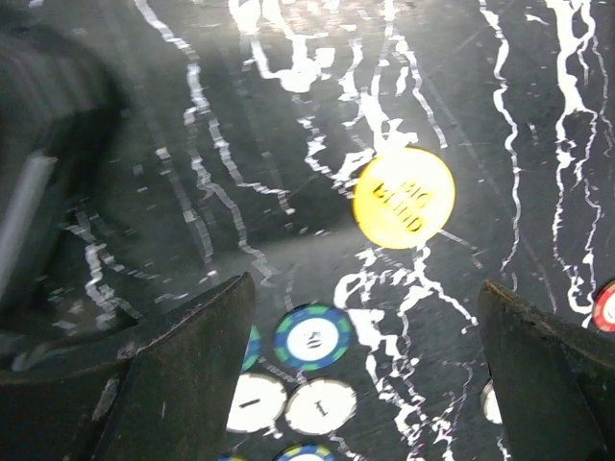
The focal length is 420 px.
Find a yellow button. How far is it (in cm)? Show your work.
Position in the image: (403, 197)
Endpoints: (379, 246), (427, 150)
Span in pixels = √((427 - 379)² + (246 - 150)²) = 107 px
Actual span ≈ 5.3 cm
Distance = focal length · actual span / span in pixels = 420 · 5.3 / 107 = 20.8 cm
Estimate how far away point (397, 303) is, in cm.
23.0
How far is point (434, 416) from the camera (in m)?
0.27
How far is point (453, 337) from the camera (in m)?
0.25
